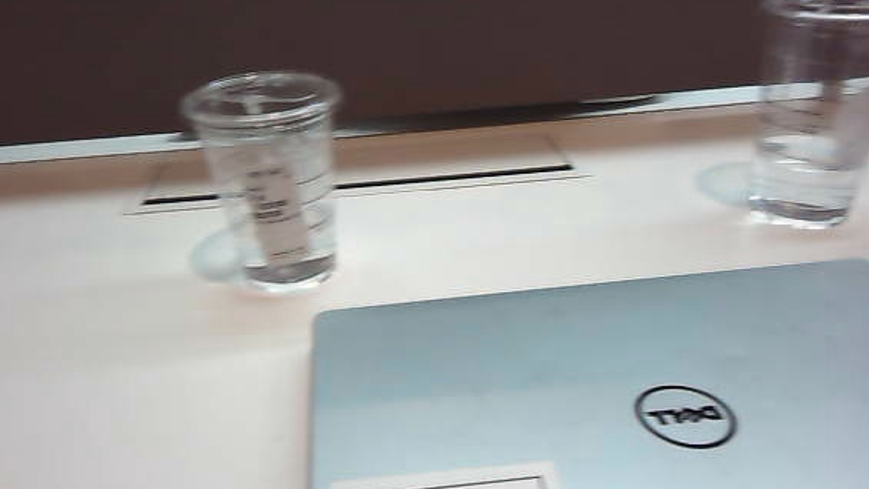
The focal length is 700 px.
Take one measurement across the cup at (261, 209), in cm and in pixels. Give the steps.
Actual size ≈ 13.6 cm
Endpoints: (261, 73), (261, 288)
Apparent size = 288 − 73 = 215 px
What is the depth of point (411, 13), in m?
0.64
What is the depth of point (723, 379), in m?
0.32
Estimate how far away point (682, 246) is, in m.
0.48
